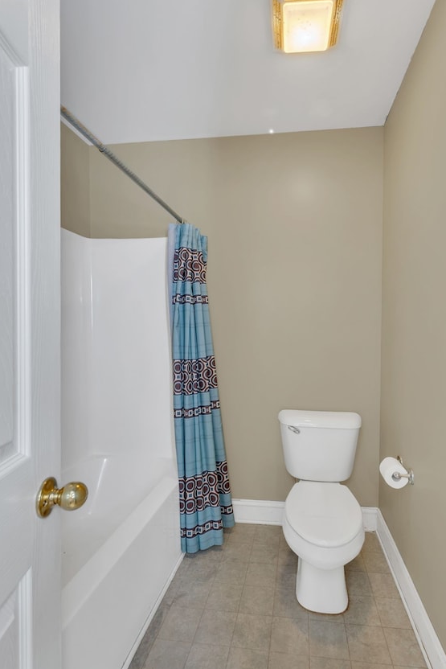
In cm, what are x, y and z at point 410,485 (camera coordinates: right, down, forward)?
(81, 66, 175)

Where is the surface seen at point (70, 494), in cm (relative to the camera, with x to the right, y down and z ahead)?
(-29, 30, 77)

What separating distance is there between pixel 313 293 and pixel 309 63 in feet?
3.74

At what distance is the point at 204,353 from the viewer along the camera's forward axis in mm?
2279

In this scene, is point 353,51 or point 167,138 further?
point 167,138

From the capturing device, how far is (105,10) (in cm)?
159

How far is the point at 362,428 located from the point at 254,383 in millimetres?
694

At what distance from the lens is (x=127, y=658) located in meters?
1.49

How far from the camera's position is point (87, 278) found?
2407 mm

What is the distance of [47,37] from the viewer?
0.78 metres

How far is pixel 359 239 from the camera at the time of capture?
240cm

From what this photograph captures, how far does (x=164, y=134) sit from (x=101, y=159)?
1.44 ft

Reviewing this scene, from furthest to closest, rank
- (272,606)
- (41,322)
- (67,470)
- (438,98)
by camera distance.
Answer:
(67,470) > (272,606) > (438,98) > (41,322)

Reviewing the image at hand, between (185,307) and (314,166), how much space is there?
45.4 inches

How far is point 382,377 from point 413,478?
29.8 inches

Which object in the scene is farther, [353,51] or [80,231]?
[80,231]

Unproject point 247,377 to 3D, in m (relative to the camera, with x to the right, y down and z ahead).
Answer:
(0.16, 0.27, 2.53)

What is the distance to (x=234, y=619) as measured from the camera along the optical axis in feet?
5.61

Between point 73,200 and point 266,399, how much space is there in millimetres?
1646

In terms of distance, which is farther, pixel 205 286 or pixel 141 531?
pixel 205 286

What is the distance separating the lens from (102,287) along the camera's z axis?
241 centimetres

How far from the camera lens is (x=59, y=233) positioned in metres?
0.83

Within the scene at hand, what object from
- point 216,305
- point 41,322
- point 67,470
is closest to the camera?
point 41,322
